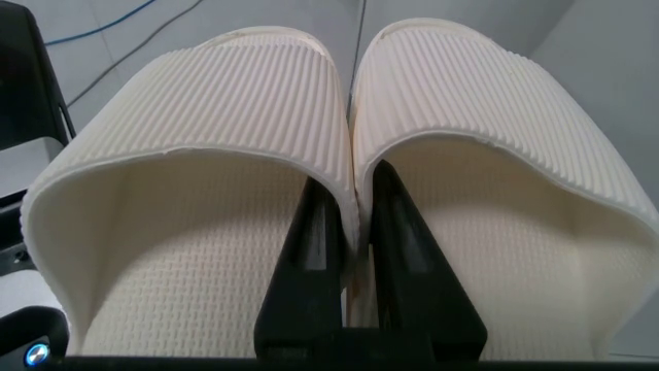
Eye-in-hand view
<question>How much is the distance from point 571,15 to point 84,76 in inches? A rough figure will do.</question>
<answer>About 42 inches</answer>
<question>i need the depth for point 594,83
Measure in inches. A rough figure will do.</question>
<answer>About 10 inches</answer>
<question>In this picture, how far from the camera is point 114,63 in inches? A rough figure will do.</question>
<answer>About 36 inches</answer>
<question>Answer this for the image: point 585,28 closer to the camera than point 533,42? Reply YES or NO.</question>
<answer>YES</answer>
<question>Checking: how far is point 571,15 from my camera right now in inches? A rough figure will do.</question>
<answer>About 10 inches</answer>
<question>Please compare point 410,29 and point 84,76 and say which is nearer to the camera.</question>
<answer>Point 410,29</answer>
